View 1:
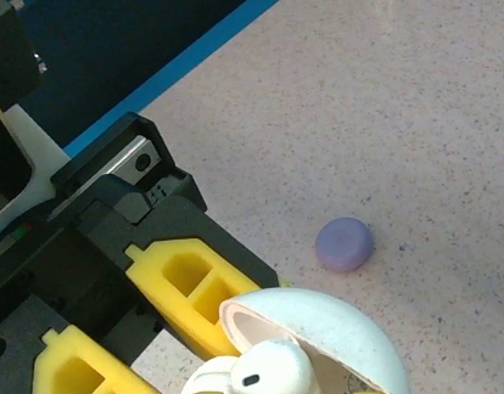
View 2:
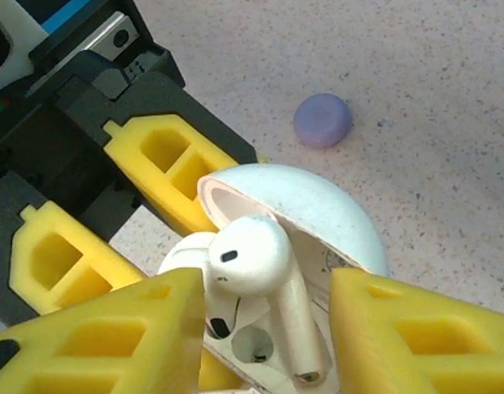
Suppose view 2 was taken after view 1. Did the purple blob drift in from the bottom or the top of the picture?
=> the bottom
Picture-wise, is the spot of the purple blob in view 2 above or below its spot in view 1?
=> above
